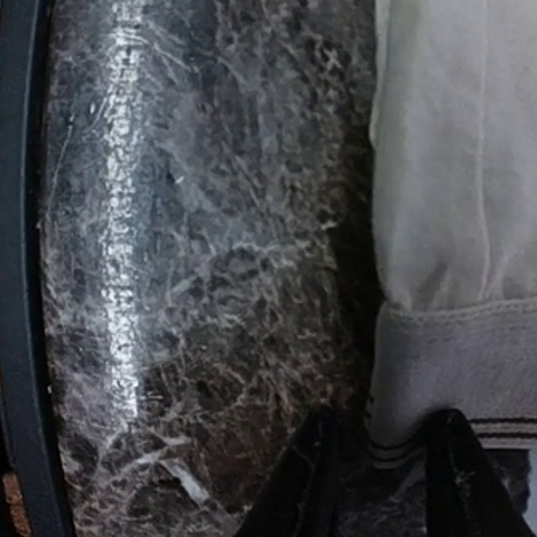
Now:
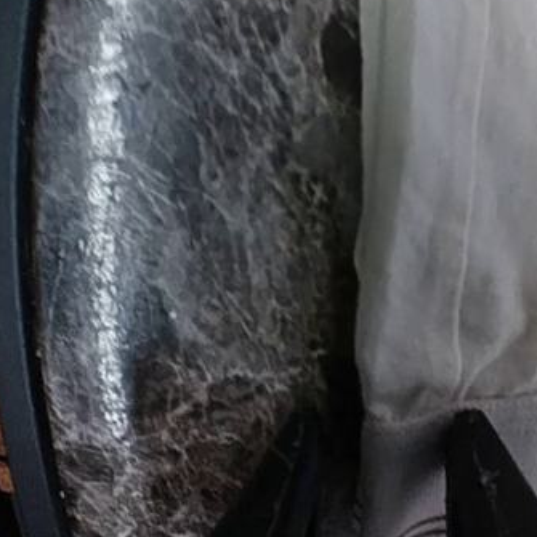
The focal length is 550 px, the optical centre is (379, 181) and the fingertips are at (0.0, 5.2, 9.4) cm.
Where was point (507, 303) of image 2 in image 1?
[530, 183]
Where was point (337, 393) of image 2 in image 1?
[347, 273]
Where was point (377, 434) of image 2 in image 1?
[393, 324]
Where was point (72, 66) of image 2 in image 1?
out of view
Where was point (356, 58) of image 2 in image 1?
out of view
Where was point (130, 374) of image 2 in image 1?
[130, 245]
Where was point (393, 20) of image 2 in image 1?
out of view
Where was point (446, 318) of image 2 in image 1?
[468, 192]
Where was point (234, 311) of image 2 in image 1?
[243, 177]
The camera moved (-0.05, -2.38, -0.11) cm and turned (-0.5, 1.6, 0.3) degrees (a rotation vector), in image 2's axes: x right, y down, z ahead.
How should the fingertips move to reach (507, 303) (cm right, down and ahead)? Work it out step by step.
In image 1: (530, 183)
Lens distortion: small
Corrected for the turn = (530, 183) rotated by (0.5, -1.6, -0.3) degrees = (514, 177)
Disparity in y = 177 - 303 = -126 px
Pixels from centre = 177 - 181 = -4 px
Depth = (focal length × move down - pixels from centre × move ahead) / disparity = (550 × (-2.38) - (-4) × (-0.11)) / (-126) = (-1309 - 0.44) / (-126) = -1309.44 / (-126) = 10.4 cm
Right of the camera = (x - centre x) × depth / focal length = (507 - 379) × 10.4 / 550 = 2.4 cm
Down from the camera = (y - centre y) × depth / focal length = (303 - 181) × 10.4 / 550 = 2.3 cm
From the fingertips = (right, down, depth) - fingertips = (2.4, 2.3, 10.4) - (0.0, 5.2, 9.4) = (2.4, -2.9, 1.0) cm
Between the fingers? no
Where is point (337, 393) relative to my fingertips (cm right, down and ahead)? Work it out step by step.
In image 1: (347, 273)
Lens distortion: large, but it mostly cancels out here
Corrected for the turn = (347, 273) rotated by (0.5, -1.6, -0.3) degrees = (332, 268)
Disparity in y = 268 - 393 = -125 px
Pixels from centre = 268 - 181 = 87 px
Depth = (focal length × move down - pixels from centre × move ahead) / disparity = (550 × (-2.38) - 87 × (-0.11)) / (-125) = (-1309 - (-9.57)) / (-125) = -1299.43 / (-125) = 10.4 cm
Right of the camera ≈ -0.8 cm
Down from the camera ≈ 4.2 cm
From the fingertips = (right, down, depth) - fingertips = (-0.8, 4.2, 10.4) - (0.0, 5.2, 9.4) = (-0.8, -1.0, 1.0) cm
Between the fingers? maybe
